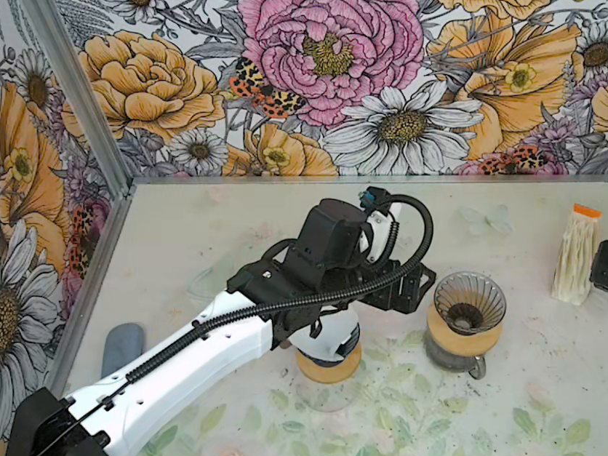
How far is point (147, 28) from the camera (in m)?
0.994
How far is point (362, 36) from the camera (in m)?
1.010
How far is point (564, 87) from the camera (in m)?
1.102
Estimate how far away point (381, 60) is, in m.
1.053
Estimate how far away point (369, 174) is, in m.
1.278
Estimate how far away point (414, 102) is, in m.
1.126
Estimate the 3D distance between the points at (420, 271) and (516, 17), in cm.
56.6
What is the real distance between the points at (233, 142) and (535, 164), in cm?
68.2
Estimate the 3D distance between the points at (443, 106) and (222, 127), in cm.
46.4
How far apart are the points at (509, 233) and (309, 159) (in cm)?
46.8
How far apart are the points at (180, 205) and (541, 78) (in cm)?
79.6
